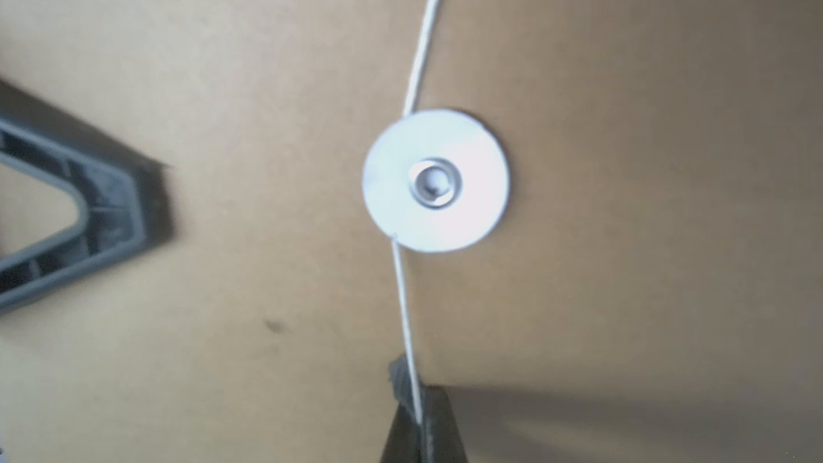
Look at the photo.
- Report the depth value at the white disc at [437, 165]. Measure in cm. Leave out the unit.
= 7.7
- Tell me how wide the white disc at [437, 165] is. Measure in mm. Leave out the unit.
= 29
